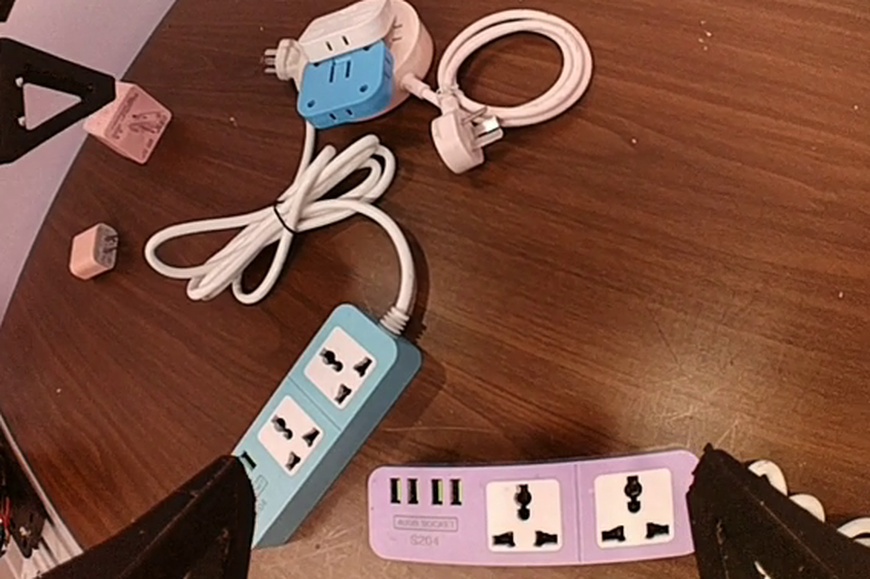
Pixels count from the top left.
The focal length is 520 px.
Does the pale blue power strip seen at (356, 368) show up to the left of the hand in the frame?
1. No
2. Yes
2

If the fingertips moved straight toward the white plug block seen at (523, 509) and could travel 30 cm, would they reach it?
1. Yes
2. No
1

